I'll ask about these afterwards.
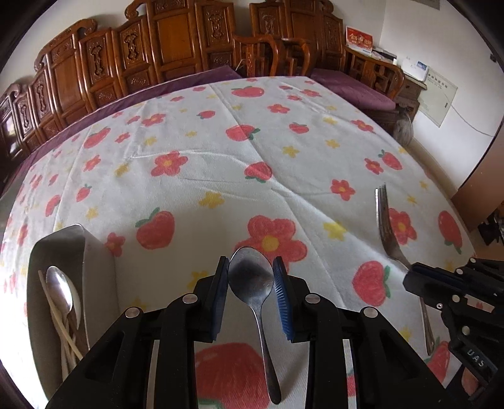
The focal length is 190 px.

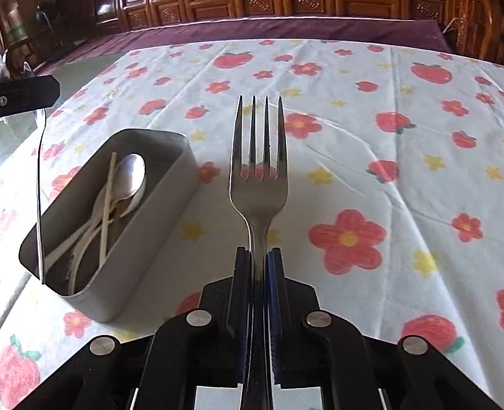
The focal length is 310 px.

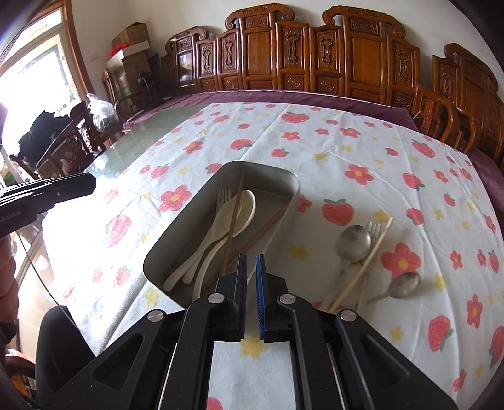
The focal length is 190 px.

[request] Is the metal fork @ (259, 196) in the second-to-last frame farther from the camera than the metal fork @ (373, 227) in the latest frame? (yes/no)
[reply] No
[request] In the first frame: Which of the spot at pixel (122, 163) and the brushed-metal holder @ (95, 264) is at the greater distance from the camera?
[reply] The spot at pixel (122, 163)
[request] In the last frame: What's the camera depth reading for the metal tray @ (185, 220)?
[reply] 24.6cm
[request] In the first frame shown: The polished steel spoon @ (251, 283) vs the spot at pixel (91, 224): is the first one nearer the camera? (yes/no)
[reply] Yes
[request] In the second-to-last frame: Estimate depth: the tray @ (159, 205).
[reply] 28.3cm
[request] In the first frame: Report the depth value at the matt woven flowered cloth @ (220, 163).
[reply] 25.2cm
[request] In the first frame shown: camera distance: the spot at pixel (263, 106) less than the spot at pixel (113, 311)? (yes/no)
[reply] No
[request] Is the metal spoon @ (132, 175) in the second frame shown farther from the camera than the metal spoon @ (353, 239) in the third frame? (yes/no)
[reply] Yes
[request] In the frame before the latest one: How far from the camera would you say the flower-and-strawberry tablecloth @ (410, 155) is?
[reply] 32.4cm
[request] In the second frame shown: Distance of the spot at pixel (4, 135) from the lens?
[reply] 59.6cm
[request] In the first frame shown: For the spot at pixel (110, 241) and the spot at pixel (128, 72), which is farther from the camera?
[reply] The spot at pixel (128, 72)
